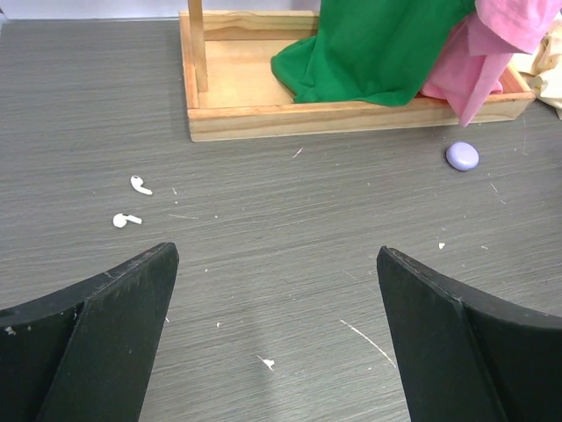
How far would I have to move to get from the spot at pixel (51, 130) to the spot at pixel (40, 346) in a straight line (millimetres)? Answer: A string stretched from the spot at pixel (51, 130) to the spot at pixel (40, 346) would measure 513 mm.
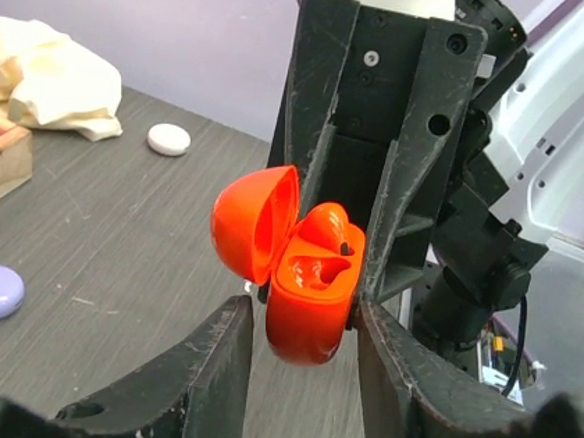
How far would I have to move to get from the spot at pixel (312, 196) to the spot at pixel (20, 130) in a straight line (millimetres)? Answer: A string stretched from the spot at pixel (312, 196) to the spot at pixel (20, 130) would measure 425 mm.
